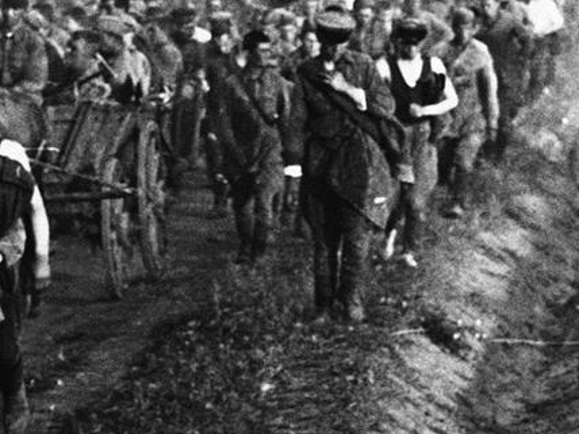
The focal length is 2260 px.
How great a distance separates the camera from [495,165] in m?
21.2

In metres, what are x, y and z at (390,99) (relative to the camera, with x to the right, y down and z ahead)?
(0.61, -0.72, 13.91)

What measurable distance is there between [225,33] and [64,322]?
4889 mm

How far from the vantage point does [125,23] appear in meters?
15.8

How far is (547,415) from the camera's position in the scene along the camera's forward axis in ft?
46.4

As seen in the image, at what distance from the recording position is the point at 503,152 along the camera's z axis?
21641 mm

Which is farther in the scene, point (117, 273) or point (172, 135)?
point (172, 135)

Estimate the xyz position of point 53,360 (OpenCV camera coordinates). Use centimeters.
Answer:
(-145, 88, 1384)

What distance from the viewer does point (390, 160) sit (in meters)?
13.9

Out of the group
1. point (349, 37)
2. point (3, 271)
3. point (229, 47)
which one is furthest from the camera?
point (229, 47)

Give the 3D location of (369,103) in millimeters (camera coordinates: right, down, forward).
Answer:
(486, -689, 13783)

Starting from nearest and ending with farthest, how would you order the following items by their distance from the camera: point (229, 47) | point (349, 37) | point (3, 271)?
point (3, 271)
point (349, 37)
point (229, 47)

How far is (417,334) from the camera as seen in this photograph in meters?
14.6

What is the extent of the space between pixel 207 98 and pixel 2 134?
4645 millimetres

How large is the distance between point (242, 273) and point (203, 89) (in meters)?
3.83

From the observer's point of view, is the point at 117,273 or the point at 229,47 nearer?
the point at 117,273

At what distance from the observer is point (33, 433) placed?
1195cm

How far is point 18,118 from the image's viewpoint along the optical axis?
45.3 feet

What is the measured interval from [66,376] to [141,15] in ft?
30.5

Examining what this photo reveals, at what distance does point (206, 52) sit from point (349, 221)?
6.30m

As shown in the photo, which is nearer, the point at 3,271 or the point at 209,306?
the point at 3,271

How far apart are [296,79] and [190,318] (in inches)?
66.7

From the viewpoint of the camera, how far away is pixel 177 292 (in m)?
15.6
